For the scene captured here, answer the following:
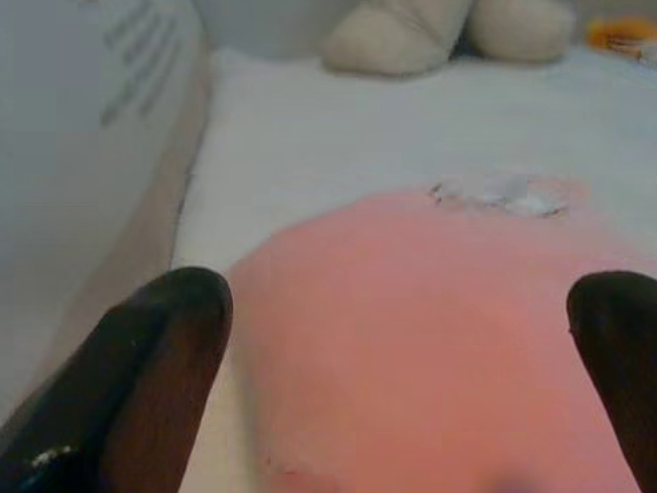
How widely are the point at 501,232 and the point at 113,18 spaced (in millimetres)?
410

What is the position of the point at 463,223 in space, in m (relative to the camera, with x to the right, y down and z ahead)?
(0.073, -0.012, 0.292)

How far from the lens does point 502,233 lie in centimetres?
27.8

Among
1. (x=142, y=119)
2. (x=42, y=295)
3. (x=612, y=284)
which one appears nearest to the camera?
(x=612, y=284)

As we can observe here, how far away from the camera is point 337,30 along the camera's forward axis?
3.243ft

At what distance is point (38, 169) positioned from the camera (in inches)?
12.37

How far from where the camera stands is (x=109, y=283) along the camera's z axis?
1.163 ft

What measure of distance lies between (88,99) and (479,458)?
0.37 m

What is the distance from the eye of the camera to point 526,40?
989mm

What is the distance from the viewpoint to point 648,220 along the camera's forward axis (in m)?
0.53

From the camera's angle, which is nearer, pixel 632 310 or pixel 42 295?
pixel 632 310

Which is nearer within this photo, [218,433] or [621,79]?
[218,433]

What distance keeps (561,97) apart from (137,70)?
2.137ft

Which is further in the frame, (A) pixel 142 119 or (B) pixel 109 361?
(A) pixel 142 119

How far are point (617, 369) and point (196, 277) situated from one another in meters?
0.07

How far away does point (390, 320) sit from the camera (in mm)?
221

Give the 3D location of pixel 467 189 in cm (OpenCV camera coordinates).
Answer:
(8.6, -3.5, 33.4)

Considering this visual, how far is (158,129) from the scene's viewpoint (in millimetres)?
547

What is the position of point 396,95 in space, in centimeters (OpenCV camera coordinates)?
(11.0, -24.0, 87.3)

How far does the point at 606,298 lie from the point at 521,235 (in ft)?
0.64

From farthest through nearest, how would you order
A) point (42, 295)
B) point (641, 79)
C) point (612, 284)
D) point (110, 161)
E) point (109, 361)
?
point (641, 79)
point (110, 161)
point (42, 295)
point (612, 284)
point (109, 361)

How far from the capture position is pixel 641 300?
8.3 cm

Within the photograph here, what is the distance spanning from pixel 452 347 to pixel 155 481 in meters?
0.14
